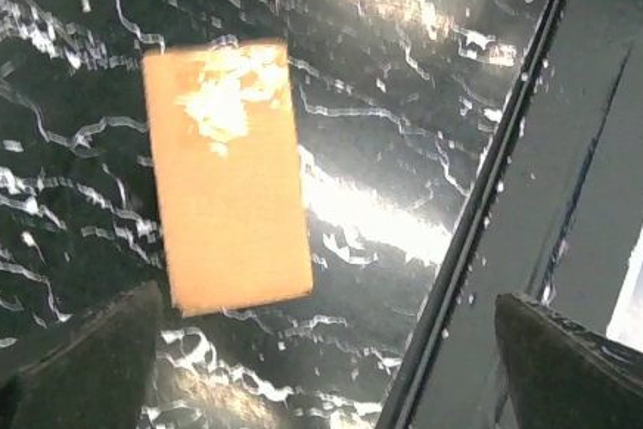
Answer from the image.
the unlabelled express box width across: 5.1 cm
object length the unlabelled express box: 9.4 cm
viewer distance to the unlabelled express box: 20.4 cm
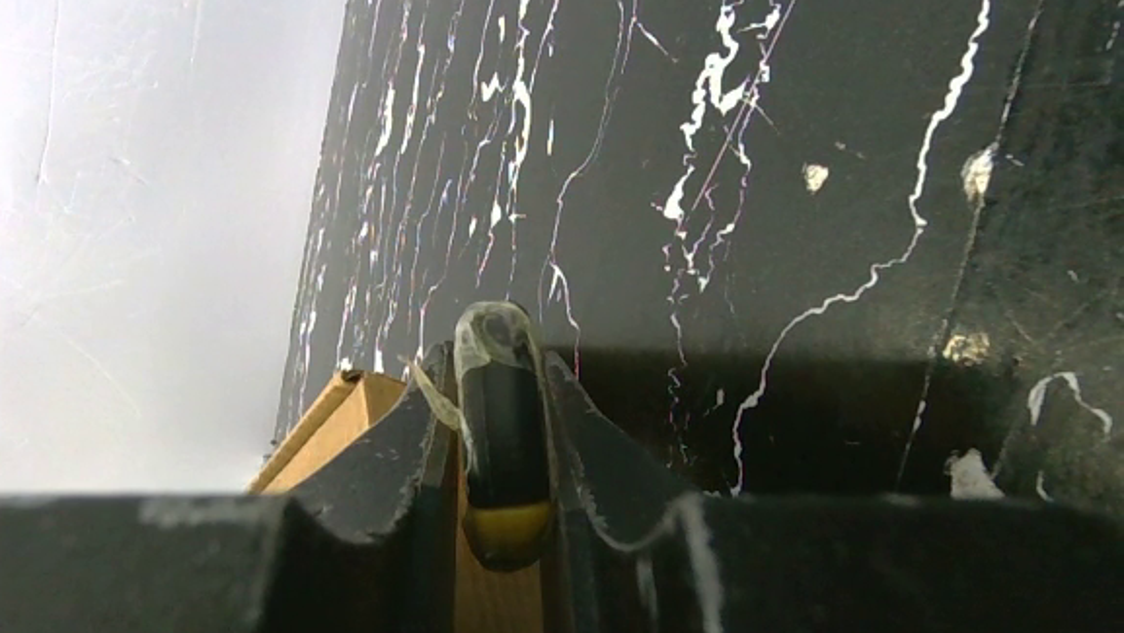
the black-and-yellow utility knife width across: 1.2 cm
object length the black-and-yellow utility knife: 3.8 cm
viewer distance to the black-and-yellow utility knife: 10.3 cm
